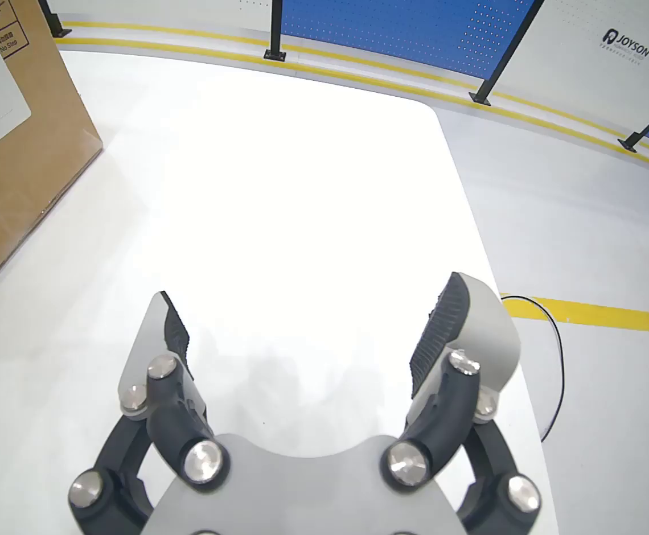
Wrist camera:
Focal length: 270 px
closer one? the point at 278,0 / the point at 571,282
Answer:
That's the point at 571,282.
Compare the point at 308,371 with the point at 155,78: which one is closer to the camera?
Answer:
The nearer one is the point at 308,371.
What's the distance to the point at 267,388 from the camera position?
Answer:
It's roughly 18.4 centimetres from the lens.
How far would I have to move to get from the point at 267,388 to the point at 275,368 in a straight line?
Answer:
Around 1.3 centimetres, point to point.
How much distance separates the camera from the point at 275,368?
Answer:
It's 19.0 centimetres away.
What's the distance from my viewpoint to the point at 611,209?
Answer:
Its depth is about 150.4 centimetres.
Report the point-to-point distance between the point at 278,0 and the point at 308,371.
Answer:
About 214.3 centimetres, straight-line.
